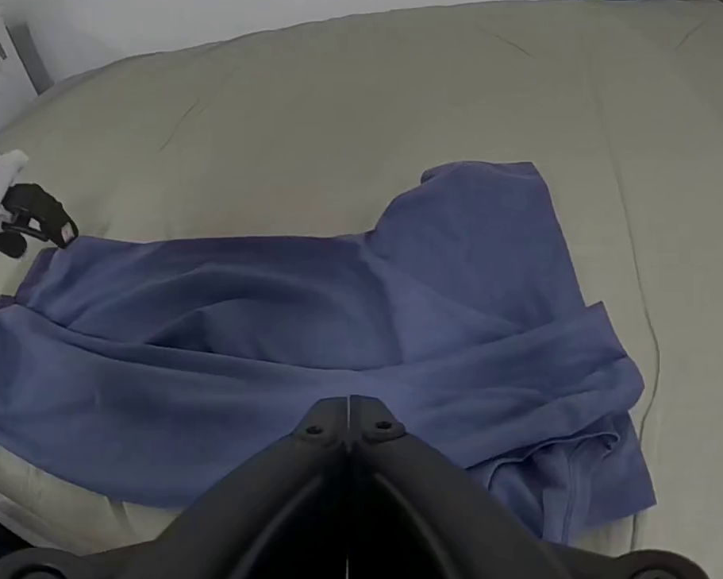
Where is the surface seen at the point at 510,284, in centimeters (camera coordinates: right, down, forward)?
(11.6, -0.1, 34.0)

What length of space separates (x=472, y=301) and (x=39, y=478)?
1.266ft

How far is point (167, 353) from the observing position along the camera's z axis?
34.5 cm

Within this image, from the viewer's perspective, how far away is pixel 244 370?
0.329 metres

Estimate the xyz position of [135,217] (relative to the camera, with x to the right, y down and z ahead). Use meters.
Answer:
(-0.285, -0.083, 0.515)

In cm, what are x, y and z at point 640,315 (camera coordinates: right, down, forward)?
(21.7, 2.8, 31.3)

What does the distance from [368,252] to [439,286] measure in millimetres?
70

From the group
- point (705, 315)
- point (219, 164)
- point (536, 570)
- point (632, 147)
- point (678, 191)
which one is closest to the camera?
point (536, 570)

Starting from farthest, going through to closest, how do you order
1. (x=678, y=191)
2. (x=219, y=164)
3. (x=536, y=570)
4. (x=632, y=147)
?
(x=219, y=164), (x=632, y=147), (x=678, y=191), (x=536, y=570)

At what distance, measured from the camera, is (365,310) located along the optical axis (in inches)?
13.94

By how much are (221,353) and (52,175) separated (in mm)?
589

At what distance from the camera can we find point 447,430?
0.899 ft

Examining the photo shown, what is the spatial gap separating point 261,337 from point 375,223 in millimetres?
159

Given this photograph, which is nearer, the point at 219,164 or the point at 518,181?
the point at 518,181

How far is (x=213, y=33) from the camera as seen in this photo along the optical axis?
3.749 feet

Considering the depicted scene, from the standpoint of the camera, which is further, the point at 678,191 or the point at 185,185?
the point at 185,185

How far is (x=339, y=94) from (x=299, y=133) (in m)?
0.119

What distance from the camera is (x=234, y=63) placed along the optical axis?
33.67 inches

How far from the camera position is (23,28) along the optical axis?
3.811 feet

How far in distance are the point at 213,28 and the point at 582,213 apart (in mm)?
1207

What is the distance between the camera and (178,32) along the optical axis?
114.7 centimetres

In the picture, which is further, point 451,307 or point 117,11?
point 117,11

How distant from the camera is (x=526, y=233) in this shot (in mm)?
362
